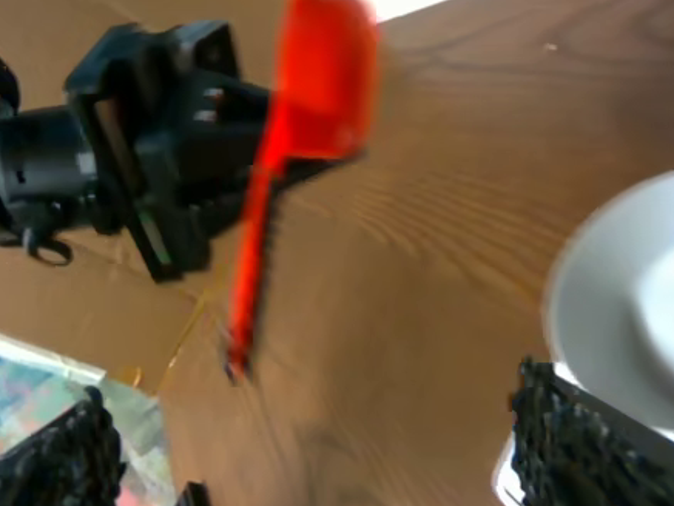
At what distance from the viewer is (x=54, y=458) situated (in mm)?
74

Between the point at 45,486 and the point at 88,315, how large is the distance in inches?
35.37

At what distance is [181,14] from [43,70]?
23.6 cm

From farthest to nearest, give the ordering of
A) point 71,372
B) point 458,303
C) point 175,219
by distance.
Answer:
point 71,372 > point 458,303 > point 175,219

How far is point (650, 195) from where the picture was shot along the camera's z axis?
24.7 cm

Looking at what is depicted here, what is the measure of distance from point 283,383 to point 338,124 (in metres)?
0.473

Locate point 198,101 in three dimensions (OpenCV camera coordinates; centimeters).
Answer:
(-5.5, -6.0, 19.3)

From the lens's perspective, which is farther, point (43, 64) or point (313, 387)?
point (43, 64)

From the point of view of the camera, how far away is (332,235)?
25.89 inches

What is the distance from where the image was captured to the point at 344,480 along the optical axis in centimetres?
44.0

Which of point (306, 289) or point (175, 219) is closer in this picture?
point (175, 219)

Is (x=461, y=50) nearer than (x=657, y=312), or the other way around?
(x=657, y=312)

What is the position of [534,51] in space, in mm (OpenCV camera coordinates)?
(192, -197, 499)

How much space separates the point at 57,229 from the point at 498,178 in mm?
374

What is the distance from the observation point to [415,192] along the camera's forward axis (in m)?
0.554

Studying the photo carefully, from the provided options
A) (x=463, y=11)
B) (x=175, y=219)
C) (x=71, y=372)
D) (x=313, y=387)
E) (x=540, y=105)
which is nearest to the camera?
(x=175, y=219)

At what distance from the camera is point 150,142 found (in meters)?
0.173

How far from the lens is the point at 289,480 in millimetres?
499

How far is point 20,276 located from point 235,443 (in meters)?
0.499

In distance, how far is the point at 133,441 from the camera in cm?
95.4

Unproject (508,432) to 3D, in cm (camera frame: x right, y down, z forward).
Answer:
(2.9, 3.0, 8.7)

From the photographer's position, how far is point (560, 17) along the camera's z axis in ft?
1.608

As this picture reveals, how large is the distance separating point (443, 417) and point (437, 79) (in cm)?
41.5
